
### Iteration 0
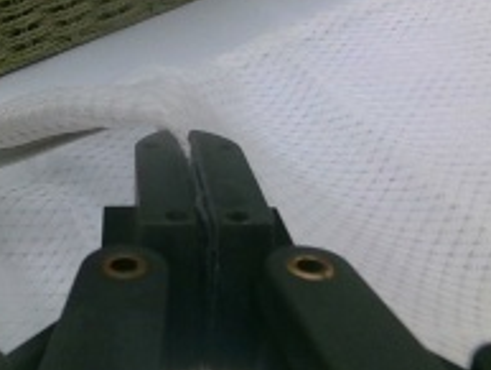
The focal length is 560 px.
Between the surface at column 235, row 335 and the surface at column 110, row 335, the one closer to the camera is the surface at column 110, row 335.
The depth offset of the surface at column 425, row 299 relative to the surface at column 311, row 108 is -6.2 cm.
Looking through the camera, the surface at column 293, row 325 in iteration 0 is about 6.6 cm away.
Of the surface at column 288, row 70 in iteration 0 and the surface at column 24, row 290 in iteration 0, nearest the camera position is the surface at column 24, row 290 in iteration 0.

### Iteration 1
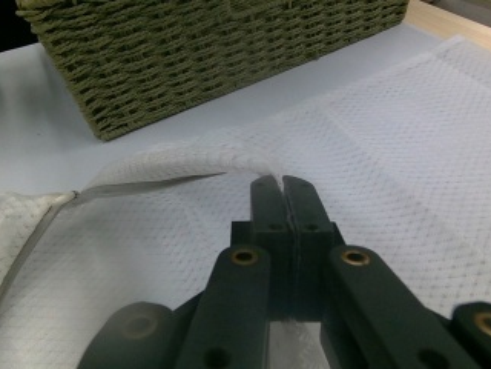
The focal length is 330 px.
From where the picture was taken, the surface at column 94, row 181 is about 27.0 cm away.
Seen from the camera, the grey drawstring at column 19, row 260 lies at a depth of 22.8 cm.
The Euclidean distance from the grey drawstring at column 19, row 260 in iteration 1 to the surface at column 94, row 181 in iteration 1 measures 7.5 cm.

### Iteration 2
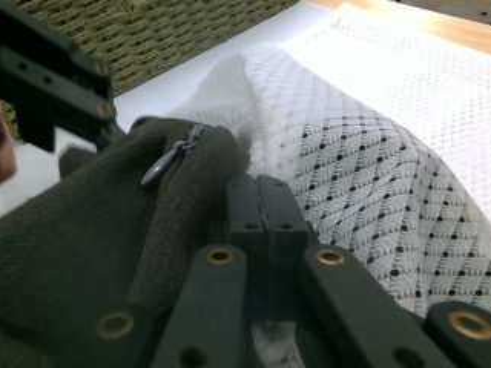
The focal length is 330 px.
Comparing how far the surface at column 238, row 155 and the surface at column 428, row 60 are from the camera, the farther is the surface at column 428, row 60.

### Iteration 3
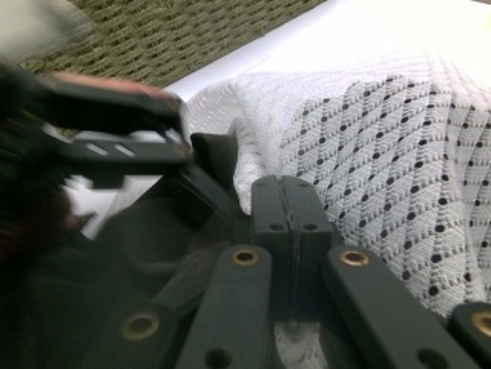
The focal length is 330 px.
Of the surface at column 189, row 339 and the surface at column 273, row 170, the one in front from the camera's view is the surface at column 189, row 339.
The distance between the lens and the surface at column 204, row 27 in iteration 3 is 33.9 cm.
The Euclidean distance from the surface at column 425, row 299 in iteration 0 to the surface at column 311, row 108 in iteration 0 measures 10.8 cm.
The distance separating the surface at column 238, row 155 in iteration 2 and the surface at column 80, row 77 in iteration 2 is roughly 7.7 cm.
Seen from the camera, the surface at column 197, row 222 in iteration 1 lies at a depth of 23.5 cm.
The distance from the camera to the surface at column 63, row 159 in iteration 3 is 12.1 cm.
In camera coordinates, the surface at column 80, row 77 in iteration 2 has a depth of 13.9 cm.
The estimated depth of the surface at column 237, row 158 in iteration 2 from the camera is 12.9 cm.
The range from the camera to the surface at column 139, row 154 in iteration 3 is 14.0 cm.
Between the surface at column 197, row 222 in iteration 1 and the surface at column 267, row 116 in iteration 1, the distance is 12.8 cm.
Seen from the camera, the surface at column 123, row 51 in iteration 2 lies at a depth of 31.0 cm.
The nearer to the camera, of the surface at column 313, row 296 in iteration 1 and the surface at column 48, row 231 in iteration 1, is the surface at column 313, row 296 in iteration 1.
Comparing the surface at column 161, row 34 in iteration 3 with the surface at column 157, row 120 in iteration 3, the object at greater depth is the surface at column 161, row 34 in iteration 3.
